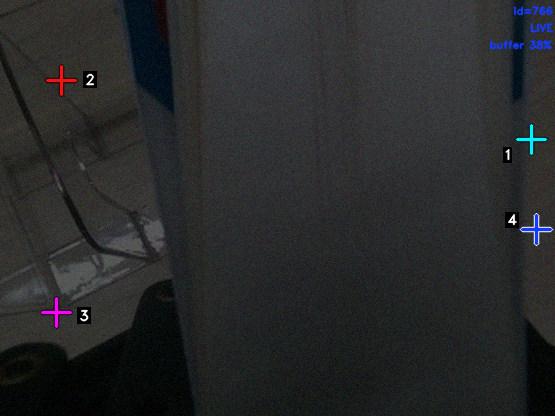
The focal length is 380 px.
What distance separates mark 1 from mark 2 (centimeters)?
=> 43.3 cm
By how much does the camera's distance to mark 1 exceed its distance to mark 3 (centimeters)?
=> 6.1 cm
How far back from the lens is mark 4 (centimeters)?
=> 33.9 cm
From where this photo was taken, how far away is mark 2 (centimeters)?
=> 32.8 cm
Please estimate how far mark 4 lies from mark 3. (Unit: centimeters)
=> 41.4 cm
